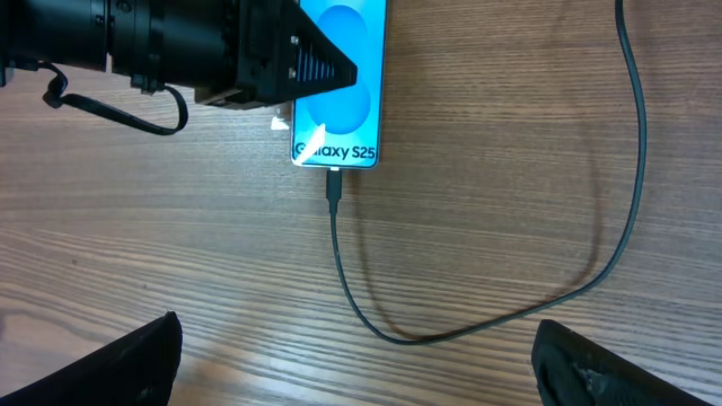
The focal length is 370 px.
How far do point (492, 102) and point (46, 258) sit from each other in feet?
1.673

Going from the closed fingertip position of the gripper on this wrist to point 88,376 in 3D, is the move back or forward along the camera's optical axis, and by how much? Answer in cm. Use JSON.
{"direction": "back", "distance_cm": 3.1}

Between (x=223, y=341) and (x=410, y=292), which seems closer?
(x=410, y=292)

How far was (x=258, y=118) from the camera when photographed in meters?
0.329

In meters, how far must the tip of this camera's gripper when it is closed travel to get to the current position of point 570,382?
0.050

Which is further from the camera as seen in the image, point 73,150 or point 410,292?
point 73,150

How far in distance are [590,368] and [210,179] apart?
33.9 centimetres

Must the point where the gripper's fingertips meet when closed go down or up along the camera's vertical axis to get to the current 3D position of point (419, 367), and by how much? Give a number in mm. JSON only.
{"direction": "down", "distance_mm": 105}

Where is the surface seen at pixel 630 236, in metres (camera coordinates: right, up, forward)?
(0.192, -0.024, 0.255)

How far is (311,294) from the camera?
1.083 feet

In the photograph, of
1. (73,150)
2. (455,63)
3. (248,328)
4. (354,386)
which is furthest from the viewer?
(73,150)

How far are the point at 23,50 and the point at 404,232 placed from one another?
25.5 cm

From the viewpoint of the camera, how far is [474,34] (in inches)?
10.72

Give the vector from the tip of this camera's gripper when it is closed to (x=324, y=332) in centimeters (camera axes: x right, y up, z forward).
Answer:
(-3.0, -8.3, 23.5)

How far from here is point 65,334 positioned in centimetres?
42.8

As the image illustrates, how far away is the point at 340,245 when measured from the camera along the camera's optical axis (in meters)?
0.318

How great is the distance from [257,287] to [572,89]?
1.007 ft

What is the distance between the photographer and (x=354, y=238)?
0.314m

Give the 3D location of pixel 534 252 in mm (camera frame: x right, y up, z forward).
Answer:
(133, -38, 274)

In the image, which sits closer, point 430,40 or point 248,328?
point 430,40

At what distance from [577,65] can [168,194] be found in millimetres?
372

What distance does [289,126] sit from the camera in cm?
32.2

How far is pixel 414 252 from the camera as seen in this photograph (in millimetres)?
300

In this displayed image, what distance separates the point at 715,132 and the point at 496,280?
0.559ft

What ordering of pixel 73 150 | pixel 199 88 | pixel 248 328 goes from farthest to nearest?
pixel 73 150 > pixel 248 328 > pixel 199 88

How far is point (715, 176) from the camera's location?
238mm

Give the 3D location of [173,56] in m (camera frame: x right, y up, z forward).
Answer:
(-0.099, 0.078, 0.195)
